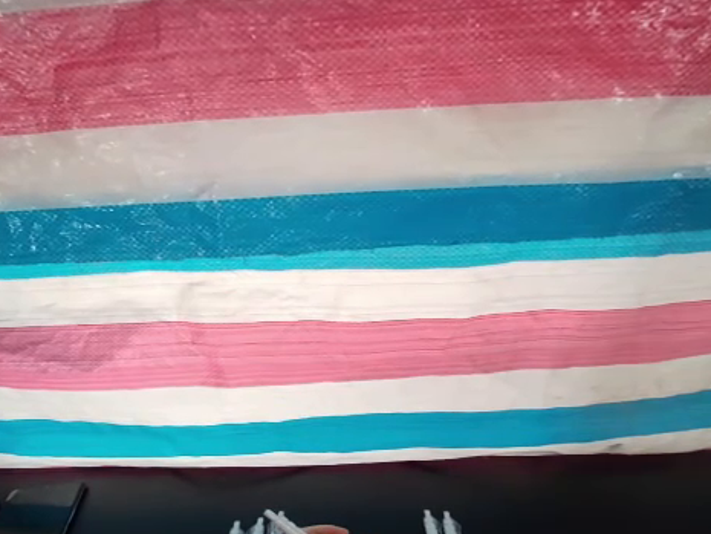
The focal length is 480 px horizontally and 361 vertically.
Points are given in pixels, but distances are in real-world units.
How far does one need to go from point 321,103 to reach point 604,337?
30.8 cm

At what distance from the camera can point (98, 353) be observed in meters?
0.37

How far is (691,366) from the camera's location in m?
0.42

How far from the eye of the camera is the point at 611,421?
0.46 meters

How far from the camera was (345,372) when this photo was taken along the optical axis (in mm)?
379

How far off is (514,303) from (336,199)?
0.17 metres

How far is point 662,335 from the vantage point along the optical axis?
1.303ft

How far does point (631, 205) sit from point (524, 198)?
0.224ft

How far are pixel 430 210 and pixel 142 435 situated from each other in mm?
374

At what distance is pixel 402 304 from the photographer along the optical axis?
0.35 m

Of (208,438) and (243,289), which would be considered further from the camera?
(208,438)

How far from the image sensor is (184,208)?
31.1 cm

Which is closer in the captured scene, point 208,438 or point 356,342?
point 356,342

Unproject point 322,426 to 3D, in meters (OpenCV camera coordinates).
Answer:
(-0.031, 0.198, 0.429)

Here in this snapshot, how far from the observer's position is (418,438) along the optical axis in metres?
0.45

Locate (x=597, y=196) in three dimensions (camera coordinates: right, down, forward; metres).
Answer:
(0.150, -0.056, 0.321)

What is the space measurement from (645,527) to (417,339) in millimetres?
549

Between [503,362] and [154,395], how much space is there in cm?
29.5

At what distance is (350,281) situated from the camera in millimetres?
346

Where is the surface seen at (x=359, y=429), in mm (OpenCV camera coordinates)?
(4, 203, 436)
